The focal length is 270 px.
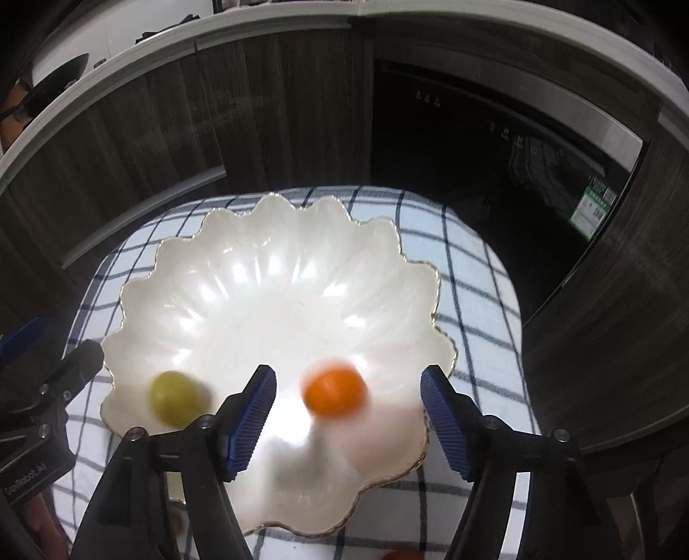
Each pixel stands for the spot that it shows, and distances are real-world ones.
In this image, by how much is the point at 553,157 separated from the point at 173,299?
50.1 cm

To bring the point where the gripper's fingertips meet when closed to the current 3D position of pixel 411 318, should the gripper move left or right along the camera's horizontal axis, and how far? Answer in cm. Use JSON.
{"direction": "right", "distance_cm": 4.5}

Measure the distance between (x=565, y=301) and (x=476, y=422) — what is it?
0.404 m

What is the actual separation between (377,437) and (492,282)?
0.206m

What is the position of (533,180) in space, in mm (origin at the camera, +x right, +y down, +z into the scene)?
(280, -176, 301)

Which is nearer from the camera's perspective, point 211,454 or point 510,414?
point 211,454

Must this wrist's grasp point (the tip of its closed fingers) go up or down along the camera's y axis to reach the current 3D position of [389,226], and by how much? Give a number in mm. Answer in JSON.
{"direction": "up", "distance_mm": 95}

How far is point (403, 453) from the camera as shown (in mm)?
126

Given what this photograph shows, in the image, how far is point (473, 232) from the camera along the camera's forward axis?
1.028 ft

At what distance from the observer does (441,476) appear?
15.8cm

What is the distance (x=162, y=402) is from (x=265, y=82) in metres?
0.628

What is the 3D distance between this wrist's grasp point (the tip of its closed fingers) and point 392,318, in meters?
0.089

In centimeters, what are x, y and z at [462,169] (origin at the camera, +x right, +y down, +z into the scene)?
(21.8, -24.2, 43.0)

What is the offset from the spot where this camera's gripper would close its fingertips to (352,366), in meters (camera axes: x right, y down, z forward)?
(0.002, 0.020, 0.082)

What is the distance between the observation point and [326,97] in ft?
1.721

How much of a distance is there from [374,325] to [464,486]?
15.6 centimetres

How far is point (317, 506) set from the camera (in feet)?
0.390

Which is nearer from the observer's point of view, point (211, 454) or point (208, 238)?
point (211, 454)

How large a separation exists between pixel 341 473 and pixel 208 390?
132 mm

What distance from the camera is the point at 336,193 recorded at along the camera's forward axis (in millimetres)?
349

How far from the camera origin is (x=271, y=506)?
0.409 feet

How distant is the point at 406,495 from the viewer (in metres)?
0.152

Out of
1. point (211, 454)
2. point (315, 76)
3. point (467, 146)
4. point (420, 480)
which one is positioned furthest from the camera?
point (315, 76)

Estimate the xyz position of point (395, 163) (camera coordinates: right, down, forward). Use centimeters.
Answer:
(12.0, -34.3, 61.1)

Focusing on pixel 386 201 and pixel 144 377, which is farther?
pixel 386 201

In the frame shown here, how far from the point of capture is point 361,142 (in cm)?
67.5

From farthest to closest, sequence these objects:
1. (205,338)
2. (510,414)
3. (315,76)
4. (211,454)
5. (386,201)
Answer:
(315,76)
(386,201)
(205,338)
(510,414)
(211,454)
